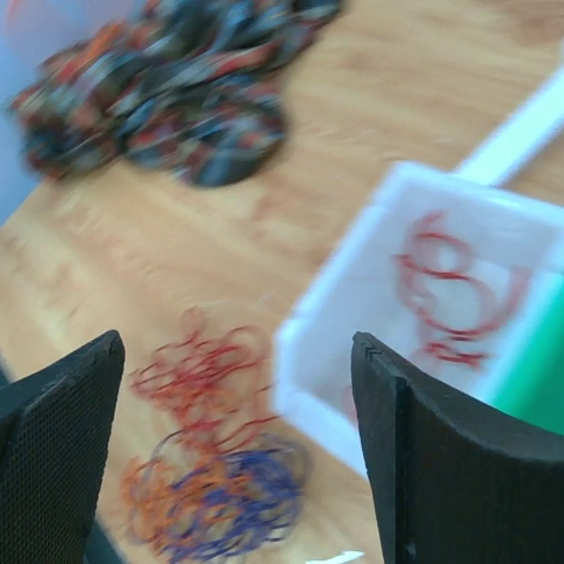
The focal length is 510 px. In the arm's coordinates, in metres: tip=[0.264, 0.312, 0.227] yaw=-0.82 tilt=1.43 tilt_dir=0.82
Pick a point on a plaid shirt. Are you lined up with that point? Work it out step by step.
Plaid shirt: pixel (158, 93)
Going straight down, the gripper lands at: (392, 474)
Gap right in the picture ≈ -0.170 m
Gap up in the picture ≈ 0.359 m
Picture right, in the arm's axes = (cos(yaw), sin(yaw)) = (cos(-0.82), sin(-0.82)) = (0.682, -0.731)
Picture up, in the arm's axes = (-sin(yaw), cos(yaw)) = (0.731, 0.682)
Move = gap right · picture right + gap up · picture up = -0.170 · (0.682, -0.731) + 0.359 · (0.731, 0.682) = (0.146, 0.369) m
New position = tip + move = (0.264, 0.312) + (0.146, 0.369) = (0.410, 0.681) m
Length of the move = √(0.146² + 0.369²) = 0.397 m
Lined up (within 0.02 m)? 0.397 ≥ 0.02, so no
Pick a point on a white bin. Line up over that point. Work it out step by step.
White bin: pixel (524, 234)
Going straight down, the gripper lands at: (392, 474)
Gap right in the picture ≈ 0.103 m
Gap up in the picture ≈ 0.110 m
Picture right, in the arm's axes = (cos(yaw), sin(yaw)) = (cos(-0.82), sin(-0.82)) = (0.682, -0.731)
Picture up, in the arm's axes = (-sin(yaw), cos(yaw)) = (0.731, 0.682)
Move = gap right · picture right + gap up · picture up = 0.103 · (0.682, -0.731) + 0.110 · (0.731, 0.682) = (0.151, 0.000) m
New position = tip + move = (0.264, 0.312) + (0.151, 0.000) = (0.415, 0.312) m
Length of the move = √(0.151² + 0.000²) = 0.151 m
Lined up before the move (within 0.02 m)? 0.151 ≥ 0.02, so no
